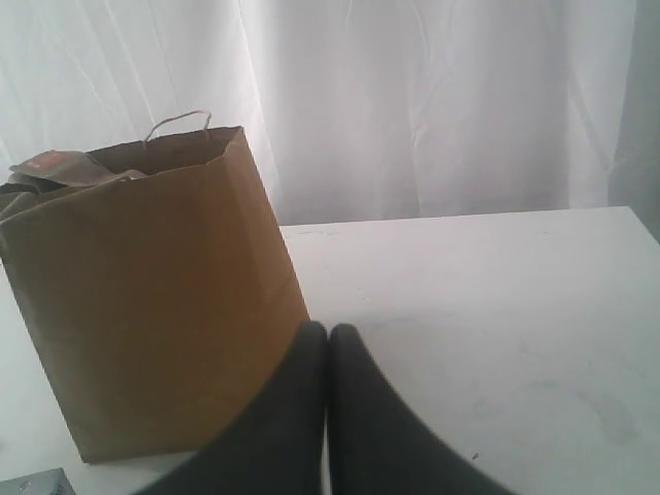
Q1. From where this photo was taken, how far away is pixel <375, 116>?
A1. 84.2 cm

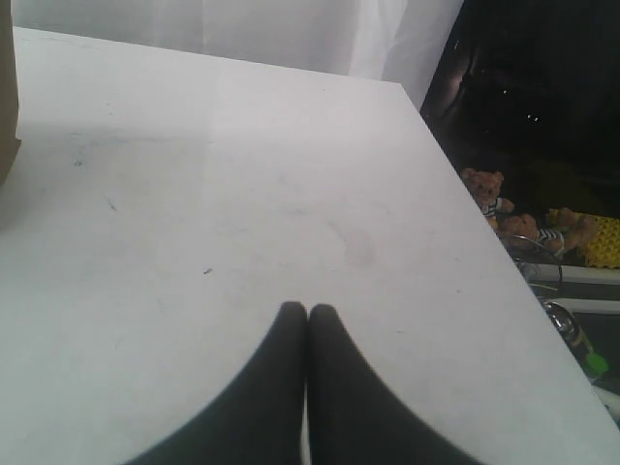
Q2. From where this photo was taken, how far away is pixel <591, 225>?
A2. 158.9 cm

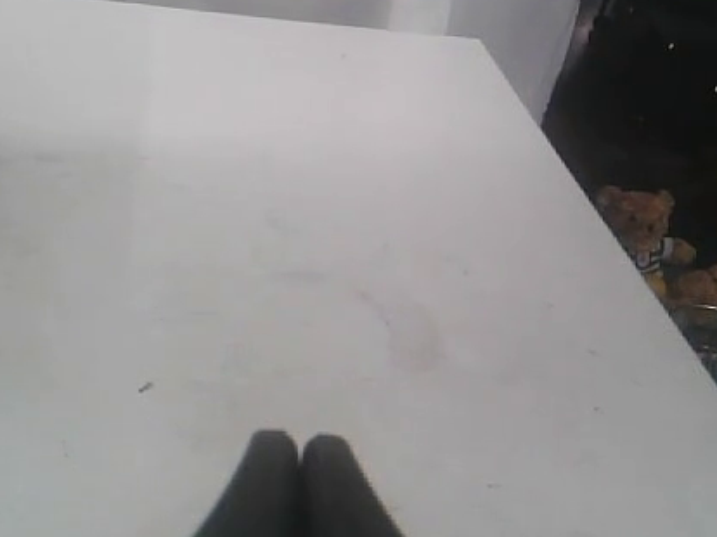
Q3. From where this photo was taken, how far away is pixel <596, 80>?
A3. 252.6 cm

